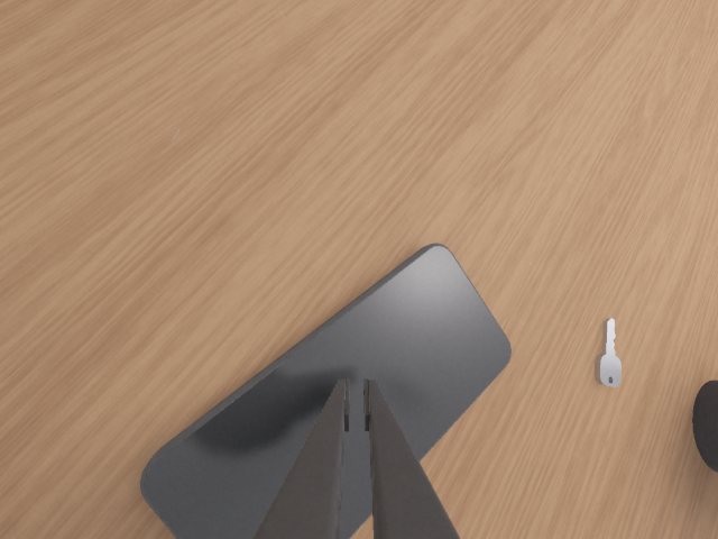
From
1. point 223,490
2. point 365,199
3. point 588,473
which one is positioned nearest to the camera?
point 223,490

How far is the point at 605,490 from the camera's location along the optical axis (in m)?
0.17

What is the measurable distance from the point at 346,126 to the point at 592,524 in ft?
0.86

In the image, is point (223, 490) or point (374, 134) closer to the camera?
point (223, 490)

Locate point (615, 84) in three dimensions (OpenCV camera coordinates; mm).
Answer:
(198, -142, 221)

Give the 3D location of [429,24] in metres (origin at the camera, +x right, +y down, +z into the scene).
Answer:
(0.042, -0.147, 0.171)

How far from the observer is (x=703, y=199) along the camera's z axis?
240 millimetres

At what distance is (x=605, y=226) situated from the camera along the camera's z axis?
0.20m

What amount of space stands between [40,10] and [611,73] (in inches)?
13.46

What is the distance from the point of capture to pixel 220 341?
0.12 metres

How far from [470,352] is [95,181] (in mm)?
178

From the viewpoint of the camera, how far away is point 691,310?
217 mm

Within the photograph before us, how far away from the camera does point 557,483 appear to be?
160 mm

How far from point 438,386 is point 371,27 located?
193mm

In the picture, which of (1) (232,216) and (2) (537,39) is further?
(2) (537,39)

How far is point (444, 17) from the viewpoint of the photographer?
0.576ft

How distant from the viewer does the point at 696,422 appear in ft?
0.66
